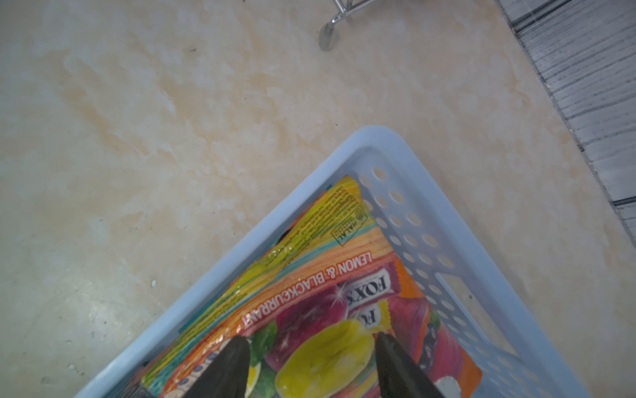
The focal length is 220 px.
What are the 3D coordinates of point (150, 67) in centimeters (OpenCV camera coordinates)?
(-11.3, -9.4, 15.5)

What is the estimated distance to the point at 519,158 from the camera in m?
0.22

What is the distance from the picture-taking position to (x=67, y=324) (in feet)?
0.46

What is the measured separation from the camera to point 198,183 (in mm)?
158

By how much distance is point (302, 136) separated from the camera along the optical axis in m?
0.17

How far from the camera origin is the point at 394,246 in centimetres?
14.5

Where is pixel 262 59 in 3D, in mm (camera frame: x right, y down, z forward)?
(-39, -109, 170)

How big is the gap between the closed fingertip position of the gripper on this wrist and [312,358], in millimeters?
11

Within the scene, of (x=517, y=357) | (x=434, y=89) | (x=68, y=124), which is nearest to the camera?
(x=517, y=357)

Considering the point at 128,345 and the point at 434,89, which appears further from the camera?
the point at 434,89

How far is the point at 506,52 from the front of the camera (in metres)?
0.22

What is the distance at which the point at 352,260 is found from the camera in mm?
107

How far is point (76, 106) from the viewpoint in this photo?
5.72 inches

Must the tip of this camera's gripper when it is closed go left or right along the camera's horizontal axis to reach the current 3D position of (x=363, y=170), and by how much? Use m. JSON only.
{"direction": "right", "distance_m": 0.025}

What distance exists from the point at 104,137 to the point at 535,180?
36.5cm

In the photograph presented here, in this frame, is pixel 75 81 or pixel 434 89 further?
pixel 434 89

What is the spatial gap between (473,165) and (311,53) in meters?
0.17

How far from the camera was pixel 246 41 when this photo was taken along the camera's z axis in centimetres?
16.8

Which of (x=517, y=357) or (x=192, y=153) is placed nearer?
(x=517, y=357)

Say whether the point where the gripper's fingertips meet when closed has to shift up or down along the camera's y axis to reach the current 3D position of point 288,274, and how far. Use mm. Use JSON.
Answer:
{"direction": "up", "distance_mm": 24}

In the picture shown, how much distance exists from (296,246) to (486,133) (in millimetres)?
218

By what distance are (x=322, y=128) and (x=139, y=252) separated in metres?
0.15

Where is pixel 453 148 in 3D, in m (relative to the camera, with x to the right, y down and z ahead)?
(0.127, -0.054, 0.202)

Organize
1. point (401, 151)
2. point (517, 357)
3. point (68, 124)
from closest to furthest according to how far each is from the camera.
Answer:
point (401, 151) → point (517, 357) → point (68, 124)

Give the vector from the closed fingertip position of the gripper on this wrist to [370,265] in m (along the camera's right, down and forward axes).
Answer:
(0.027, -0.027, 0.013)

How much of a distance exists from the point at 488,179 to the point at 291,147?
185mm

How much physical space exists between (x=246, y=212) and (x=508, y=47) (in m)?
0.29
